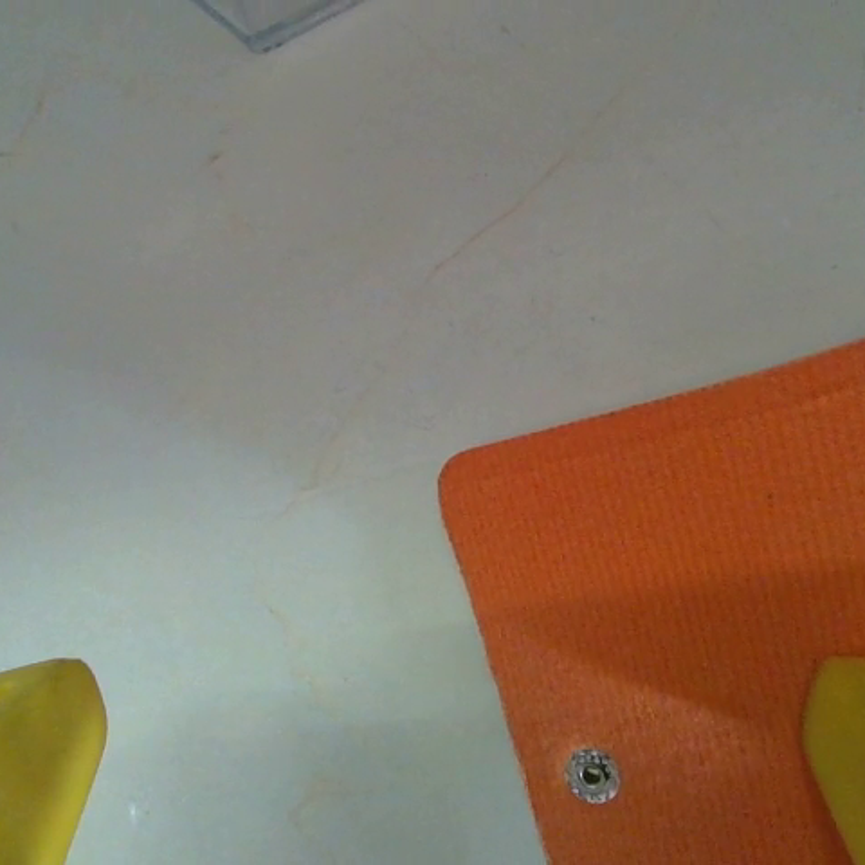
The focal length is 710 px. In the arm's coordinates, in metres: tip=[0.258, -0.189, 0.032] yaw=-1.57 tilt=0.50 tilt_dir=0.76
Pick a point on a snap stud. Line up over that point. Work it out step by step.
Snap stud: at (591, 775)
Where the gripper would land: (492, 647)
Error right in the picture ~ 0.016 m
Error up in the picture ~ -0.018 m
Picture right, in the arm's axes = (cos(yaw), sin(yaw)) = (cos(-1.57), sin(-1.57)) = (0.001, -1.000)
Picture up, in the arm's axes = (-sin(yaw), cos(yaw)) = (1.000, 0.001)
Move = error right * picture right + error up * picture up = 0.016 * (0.001, -1.000) + (-0.018) * (1.000, 0.001) = (-0.018, -0.016) m
Goal = tip + move = (0.258, -0.189) + (-0.018, -0.016) = (0.240, -0.205) m
Length of the move = sqrt((-0.018)**2 + (-0.016)**2) = 0.024 m
Lined up before moving (within 0.02 m)? 0.024 >= 0.02, so no
